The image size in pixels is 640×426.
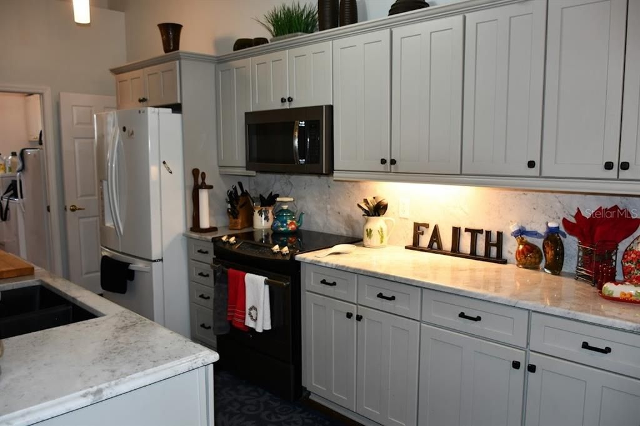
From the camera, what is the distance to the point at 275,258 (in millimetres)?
2975

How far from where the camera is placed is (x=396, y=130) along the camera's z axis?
278 centimetres

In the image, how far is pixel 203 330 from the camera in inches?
149

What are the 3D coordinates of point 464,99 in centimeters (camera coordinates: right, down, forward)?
(69, -54, 249)

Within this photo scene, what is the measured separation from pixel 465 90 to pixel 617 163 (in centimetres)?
75

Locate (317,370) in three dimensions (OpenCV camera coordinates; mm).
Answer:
(-16, 889, 2943)

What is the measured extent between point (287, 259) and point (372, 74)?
3.70 feet

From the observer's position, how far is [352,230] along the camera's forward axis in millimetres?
3529

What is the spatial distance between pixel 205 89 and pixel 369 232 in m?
1.71

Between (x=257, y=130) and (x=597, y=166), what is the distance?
7.19 ft

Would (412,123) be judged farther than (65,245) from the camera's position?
No

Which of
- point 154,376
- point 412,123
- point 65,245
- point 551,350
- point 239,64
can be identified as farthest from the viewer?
point 65,245

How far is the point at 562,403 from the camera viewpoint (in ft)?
6.55

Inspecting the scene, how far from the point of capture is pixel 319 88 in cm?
315

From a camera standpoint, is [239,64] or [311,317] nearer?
[311,317]

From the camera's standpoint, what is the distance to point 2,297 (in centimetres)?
215

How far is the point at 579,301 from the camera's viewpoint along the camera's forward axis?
2047 millimetres

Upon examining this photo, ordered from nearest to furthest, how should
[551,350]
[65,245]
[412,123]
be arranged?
1. [551,350]
2. [412,123]
3. [65,245]

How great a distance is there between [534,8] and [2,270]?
8.36ft

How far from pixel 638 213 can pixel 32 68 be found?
5.01 metres

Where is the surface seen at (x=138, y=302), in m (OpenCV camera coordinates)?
(-1.34, 0.66, 3.84)

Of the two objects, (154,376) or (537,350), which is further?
(537,350)

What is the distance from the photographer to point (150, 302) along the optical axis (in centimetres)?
372
